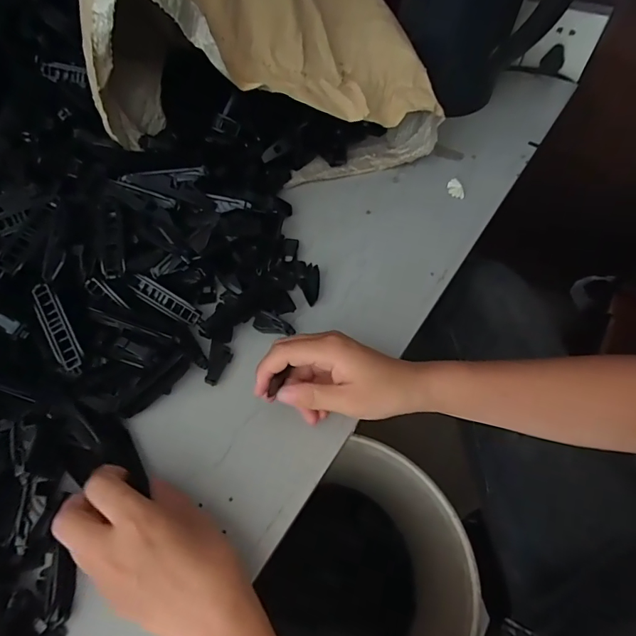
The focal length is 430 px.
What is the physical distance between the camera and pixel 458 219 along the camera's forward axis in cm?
49.1

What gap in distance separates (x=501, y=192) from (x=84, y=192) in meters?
0.451

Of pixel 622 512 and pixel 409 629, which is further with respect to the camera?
pixel 409 629

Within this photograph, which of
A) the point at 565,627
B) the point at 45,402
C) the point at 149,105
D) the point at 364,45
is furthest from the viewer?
the point at 364,45

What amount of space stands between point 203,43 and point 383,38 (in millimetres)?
244

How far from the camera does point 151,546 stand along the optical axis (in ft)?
0.852

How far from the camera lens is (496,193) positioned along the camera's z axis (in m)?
0.516

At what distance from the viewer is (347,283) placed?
440 mm

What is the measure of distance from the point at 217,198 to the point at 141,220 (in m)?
0.079

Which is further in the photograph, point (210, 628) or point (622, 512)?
point (622, 512)

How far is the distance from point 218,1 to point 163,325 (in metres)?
0.302

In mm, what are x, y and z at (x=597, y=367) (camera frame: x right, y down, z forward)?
(212, 37, 344)

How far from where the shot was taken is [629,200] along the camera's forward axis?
643 millimetres

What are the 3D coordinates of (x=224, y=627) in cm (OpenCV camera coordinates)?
(-5.4, 17.8, 25.5)

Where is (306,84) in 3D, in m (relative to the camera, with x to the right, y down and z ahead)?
(-0.012, -0.247, 0.448)

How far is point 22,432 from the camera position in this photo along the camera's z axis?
1.002ft

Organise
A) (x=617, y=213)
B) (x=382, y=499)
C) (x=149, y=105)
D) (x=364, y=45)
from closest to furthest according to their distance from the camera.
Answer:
(x=149, y=105), (x=364, y=45), (x=617, y=213), (x=382, y=499)

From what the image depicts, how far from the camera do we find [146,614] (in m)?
0.262

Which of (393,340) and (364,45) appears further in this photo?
(364,45)

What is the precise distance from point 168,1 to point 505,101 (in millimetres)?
485

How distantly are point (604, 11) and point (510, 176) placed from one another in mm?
268

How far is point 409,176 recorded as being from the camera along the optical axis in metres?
0.524

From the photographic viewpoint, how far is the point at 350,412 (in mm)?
331
